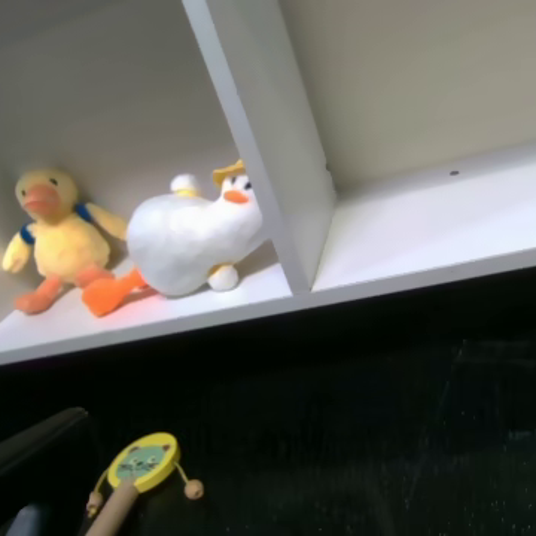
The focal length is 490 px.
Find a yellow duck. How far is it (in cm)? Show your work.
Location: (72, 250)
Edges: (53, 303), (75, 186)
Apparent span = sqrt((75 - 53)^2 + (303 - 186)^2) = 119 px
Actual span: about 11.2 cm
Depth = focal length * actual span / apparent span = 490 * 11.2 / 119 = 46.1 cm
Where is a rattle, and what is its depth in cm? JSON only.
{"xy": [145, 463], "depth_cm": 33.2}
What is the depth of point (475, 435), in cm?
29.0
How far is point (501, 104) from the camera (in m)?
0.443
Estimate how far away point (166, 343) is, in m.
0.498
